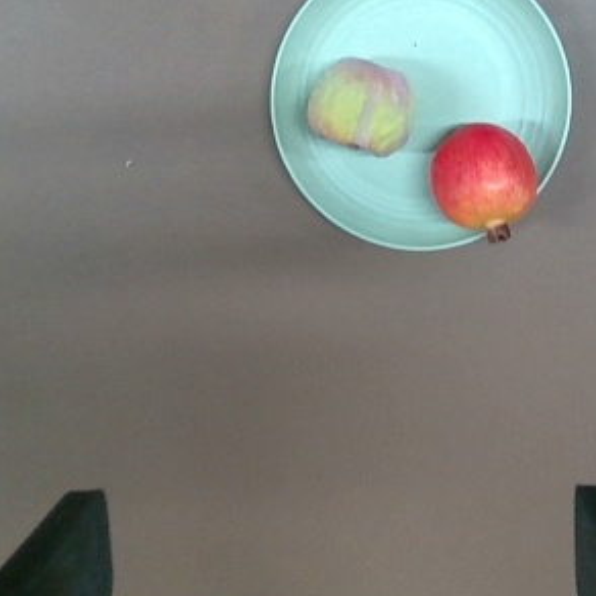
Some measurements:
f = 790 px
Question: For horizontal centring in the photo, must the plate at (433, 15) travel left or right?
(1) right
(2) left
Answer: 2

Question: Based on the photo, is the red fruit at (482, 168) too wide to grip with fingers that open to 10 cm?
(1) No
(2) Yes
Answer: 1

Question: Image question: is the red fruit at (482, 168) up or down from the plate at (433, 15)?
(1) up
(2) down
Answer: 2

